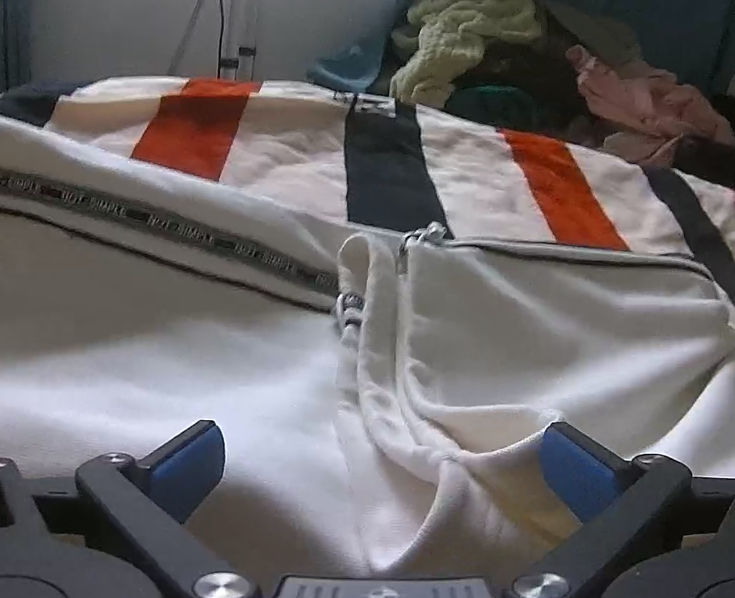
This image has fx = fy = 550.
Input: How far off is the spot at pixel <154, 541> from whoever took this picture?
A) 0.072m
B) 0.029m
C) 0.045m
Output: A
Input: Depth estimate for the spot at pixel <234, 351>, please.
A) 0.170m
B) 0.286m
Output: B
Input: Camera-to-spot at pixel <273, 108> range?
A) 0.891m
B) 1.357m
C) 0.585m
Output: C
